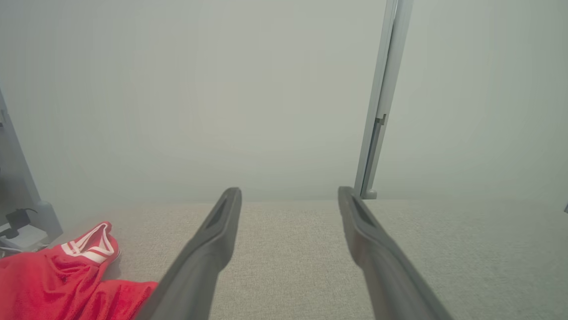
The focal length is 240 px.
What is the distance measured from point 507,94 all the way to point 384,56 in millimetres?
445

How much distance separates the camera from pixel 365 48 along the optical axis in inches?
26.26

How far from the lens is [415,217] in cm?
45.2

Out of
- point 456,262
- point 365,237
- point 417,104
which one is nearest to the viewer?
point 365,237

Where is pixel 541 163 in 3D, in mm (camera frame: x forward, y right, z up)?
(843, 978, -11)

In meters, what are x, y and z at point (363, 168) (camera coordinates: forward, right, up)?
(0.800, 0.265, -0.031)

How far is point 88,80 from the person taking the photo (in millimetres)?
608

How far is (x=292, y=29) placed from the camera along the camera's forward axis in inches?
24.82

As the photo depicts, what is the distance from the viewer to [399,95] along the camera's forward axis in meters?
0.73

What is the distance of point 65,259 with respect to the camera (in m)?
0.27

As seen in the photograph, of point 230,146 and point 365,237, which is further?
point 230,146

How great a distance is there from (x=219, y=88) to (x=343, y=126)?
36.9 centimetres

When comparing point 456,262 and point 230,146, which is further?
point 230,146

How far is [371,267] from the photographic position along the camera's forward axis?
0.07 meters

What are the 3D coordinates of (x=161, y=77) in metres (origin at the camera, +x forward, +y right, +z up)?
(0.630, -0.305, 0.204)

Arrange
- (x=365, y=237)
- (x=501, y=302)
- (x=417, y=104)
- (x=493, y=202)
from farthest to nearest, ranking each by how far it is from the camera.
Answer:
(x=417, y=104) > (x=493, y=202) > (x=501, y=302) > (x=365, y=237)

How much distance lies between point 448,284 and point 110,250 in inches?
17.13

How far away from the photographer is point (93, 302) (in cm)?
23.0

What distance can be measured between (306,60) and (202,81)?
0.28 metres

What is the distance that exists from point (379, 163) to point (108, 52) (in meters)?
0.81

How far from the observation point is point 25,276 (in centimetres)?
23.3

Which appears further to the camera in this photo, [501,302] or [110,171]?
[110,171]

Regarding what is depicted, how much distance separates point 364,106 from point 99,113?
719 mm
